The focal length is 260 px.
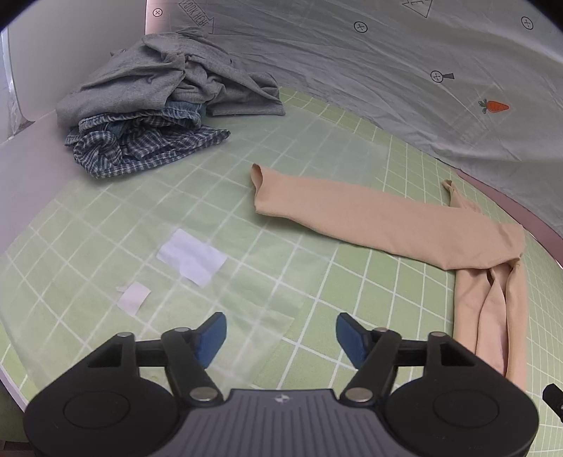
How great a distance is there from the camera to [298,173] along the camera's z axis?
334mm

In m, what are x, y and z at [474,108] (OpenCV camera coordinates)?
(0.409, -0.312, 0.375)

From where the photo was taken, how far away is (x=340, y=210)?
31.0cm

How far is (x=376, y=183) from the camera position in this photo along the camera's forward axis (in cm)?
36.5

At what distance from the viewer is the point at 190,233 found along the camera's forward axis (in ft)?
0.809

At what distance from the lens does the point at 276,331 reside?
0.691 feet

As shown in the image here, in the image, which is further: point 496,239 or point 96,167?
point 496,239

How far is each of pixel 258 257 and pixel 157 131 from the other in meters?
0.238

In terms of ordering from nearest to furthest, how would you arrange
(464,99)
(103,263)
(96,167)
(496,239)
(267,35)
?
1. (103,263)
2. (96,167)
3. (496,239)
4. (464,99)
5. (267,35)

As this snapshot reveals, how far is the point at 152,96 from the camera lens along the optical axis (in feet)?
0.825

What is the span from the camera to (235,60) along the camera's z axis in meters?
0.516

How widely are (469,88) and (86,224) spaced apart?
2.246 feet

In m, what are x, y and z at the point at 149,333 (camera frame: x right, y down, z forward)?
(-0.106, 0.062, 0.185)

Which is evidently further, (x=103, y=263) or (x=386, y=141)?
(x=386, y=141)

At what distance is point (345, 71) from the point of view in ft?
1.531

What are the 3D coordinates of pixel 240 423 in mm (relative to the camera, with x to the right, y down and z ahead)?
(-9, 38, 50)

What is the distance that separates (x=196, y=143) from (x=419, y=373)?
372 mm

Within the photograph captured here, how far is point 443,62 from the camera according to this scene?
345mm

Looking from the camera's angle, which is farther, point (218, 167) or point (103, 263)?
point (218, 167)

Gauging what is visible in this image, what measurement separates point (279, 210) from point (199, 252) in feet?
0.307

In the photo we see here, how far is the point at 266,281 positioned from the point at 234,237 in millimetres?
56

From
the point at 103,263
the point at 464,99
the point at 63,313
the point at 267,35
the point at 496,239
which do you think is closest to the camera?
the point at 63,313

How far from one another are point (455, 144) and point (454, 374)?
59.6 centimetres
